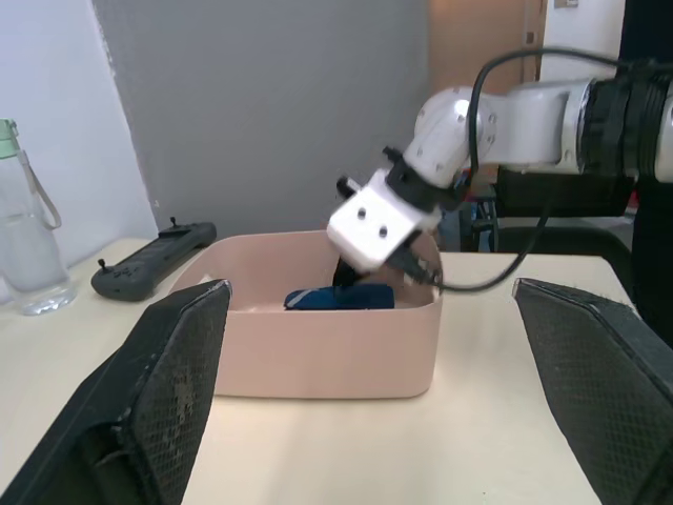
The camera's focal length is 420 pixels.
The depth of the point at column 416, row 36 is 594 mm.
The depth of the point at column 176, row 363 is 68 mm.
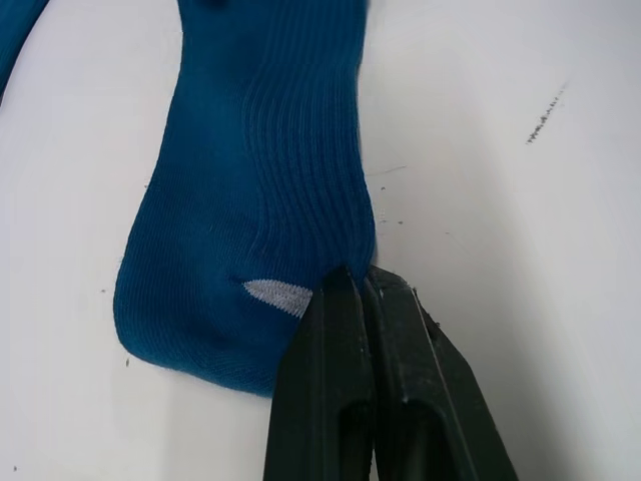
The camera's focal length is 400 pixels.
The depth of the point at column 402, row 186 is 106 mm.
The depth of the point at column 252, row 103 is 125 mm.
